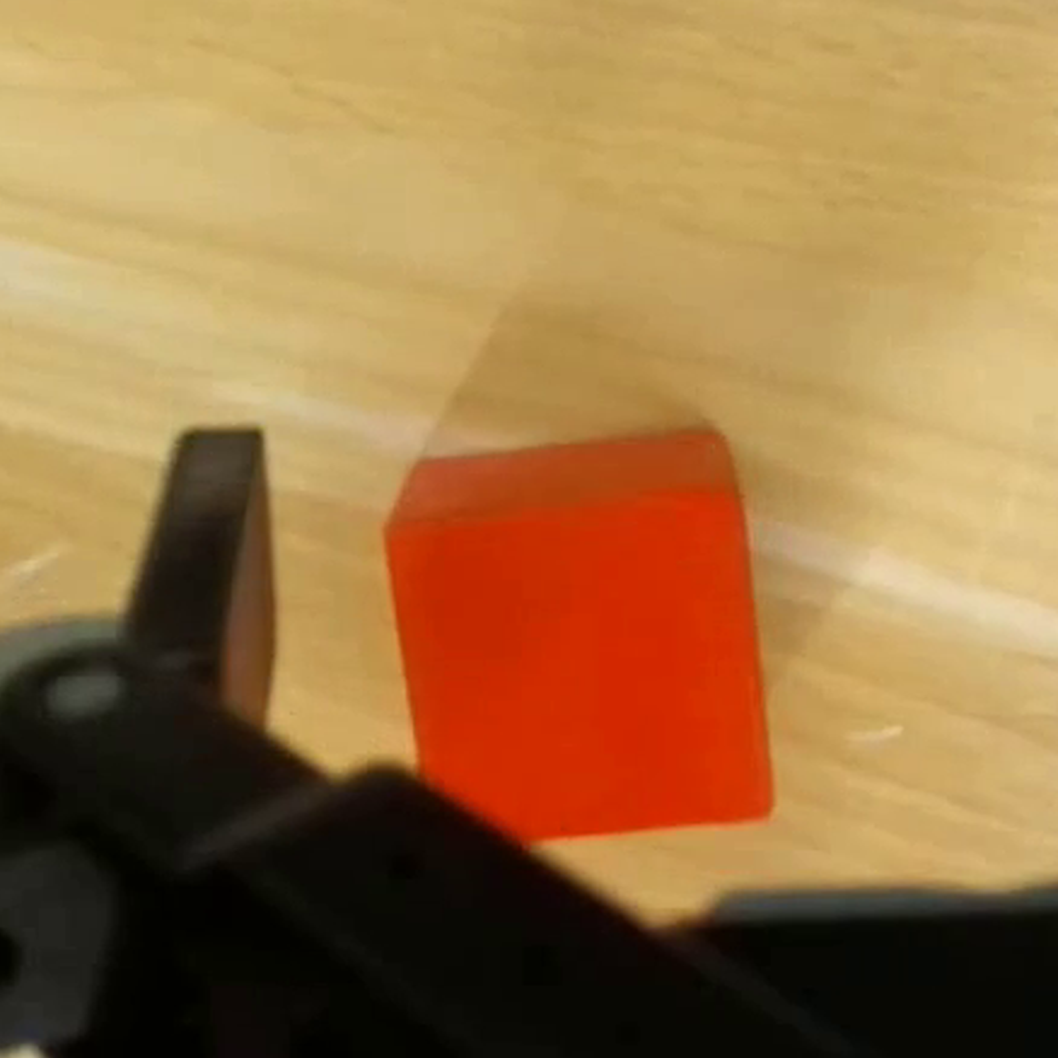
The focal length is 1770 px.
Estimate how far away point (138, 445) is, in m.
0.226
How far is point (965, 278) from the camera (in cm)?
21.1
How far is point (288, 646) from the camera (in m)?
0.227
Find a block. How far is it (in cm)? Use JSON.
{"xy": [580, 641], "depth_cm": 19.5}
